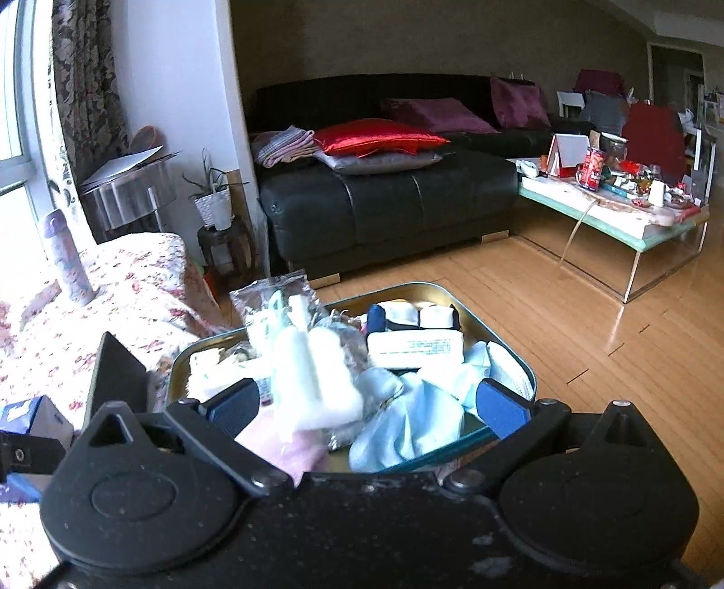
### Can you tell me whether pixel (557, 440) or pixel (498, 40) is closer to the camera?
pixel (557, 440)

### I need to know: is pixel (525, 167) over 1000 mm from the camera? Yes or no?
Yes

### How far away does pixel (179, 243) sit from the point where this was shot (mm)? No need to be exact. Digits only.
654

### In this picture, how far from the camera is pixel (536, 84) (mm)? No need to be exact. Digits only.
2371

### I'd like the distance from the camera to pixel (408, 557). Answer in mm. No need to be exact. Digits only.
41

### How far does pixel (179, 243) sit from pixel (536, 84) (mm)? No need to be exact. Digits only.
3197

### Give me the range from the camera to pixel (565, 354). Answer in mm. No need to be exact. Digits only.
757

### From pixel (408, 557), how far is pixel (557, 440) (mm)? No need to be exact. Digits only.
62

